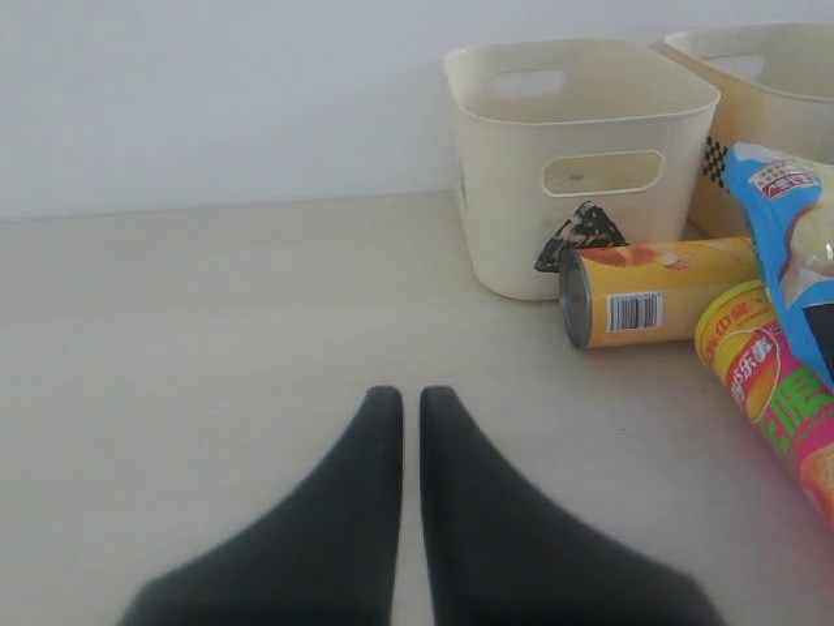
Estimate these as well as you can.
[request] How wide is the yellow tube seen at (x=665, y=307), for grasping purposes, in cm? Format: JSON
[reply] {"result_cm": 6.3}
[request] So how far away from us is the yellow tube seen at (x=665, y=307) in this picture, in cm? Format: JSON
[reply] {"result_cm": 40.4}
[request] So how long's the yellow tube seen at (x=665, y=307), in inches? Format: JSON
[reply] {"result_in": 4.5}
